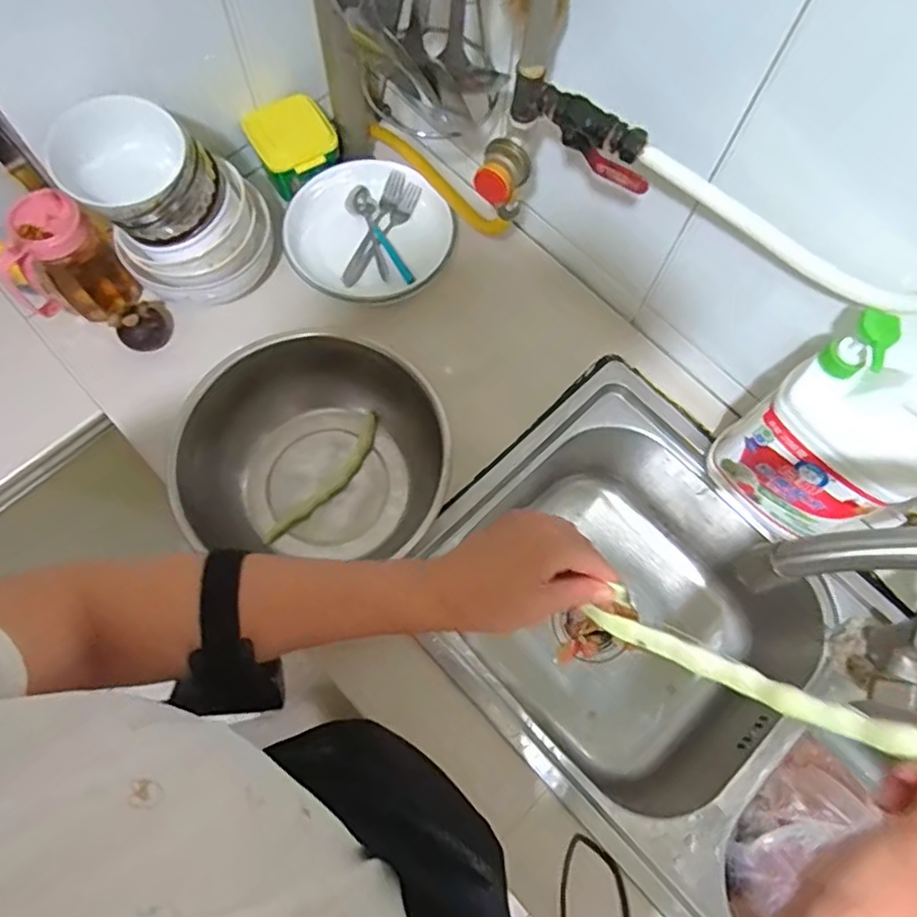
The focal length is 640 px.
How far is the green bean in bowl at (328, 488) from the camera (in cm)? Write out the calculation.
Edges: (378, 416), (268, 545)
Physical span ≈ 19.0 cm
Apparent span = √((378 - 268)² + (545 - 416)²) = 170 px
Depth = focal length · physical span / apparent span = 640 · 19.0 / 170 = 71.5 cm
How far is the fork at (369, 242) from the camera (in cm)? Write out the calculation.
Edges: (399, 172), (345, 287)
Physical span ≈ 15.9 cm
Apparent span = √((399 - 345)² + (287 - 172)²) = 127 px
Depth = focal length · physical span / apparent span = 640 · 15.9 / 127 = 80.1 cm
